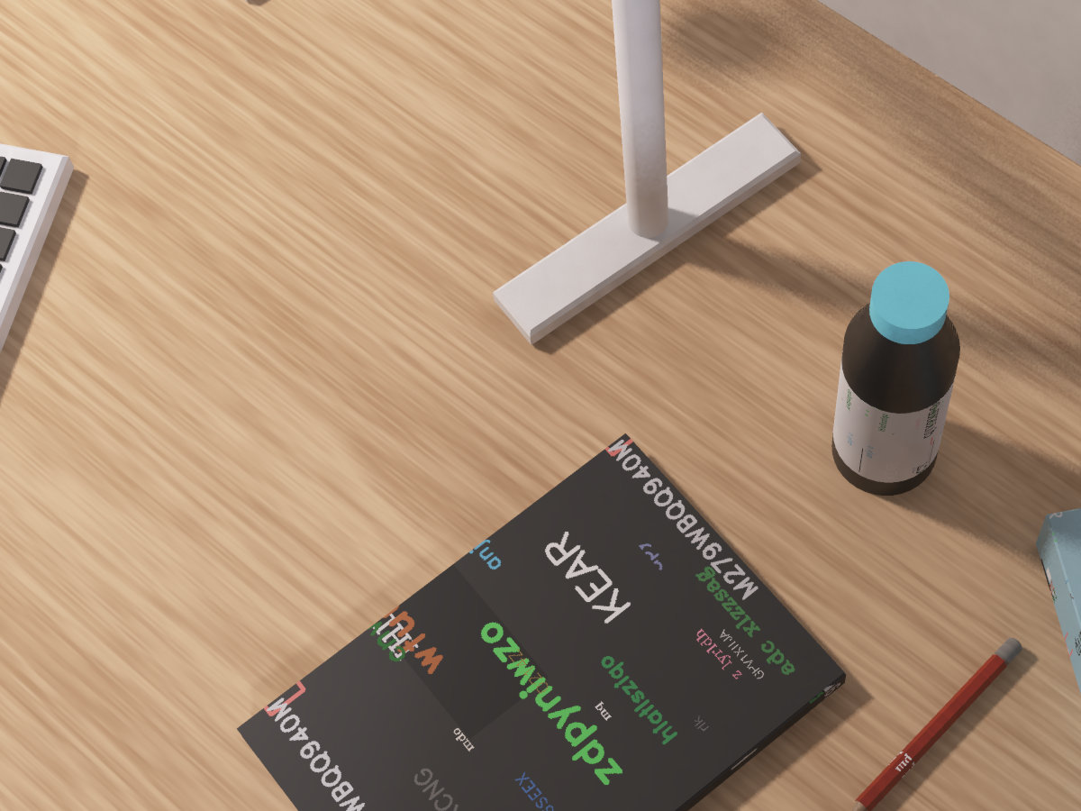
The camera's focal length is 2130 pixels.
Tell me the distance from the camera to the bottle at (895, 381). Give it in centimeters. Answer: 85.5cm
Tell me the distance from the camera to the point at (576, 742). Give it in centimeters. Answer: 90.0cm
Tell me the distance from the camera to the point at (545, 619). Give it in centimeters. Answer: 92.5cm
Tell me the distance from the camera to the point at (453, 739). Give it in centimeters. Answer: 90.5cm
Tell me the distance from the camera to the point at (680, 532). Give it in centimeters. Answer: 93.8cm
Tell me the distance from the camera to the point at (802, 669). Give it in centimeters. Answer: 90.7cm
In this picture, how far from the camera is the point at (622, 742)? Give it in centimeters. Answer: 89.9cm
